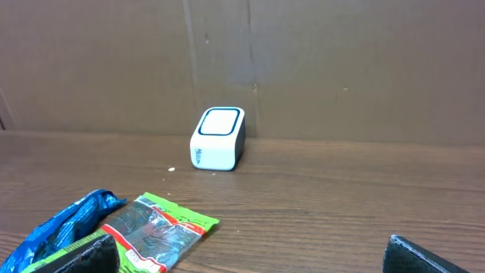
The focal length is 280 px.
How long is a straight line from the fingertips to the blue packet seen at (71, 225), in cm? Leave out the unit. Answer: 35.1
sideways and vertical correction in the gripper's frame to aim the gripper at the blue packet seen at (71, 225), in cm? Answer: left: 23.1, down: 16.5
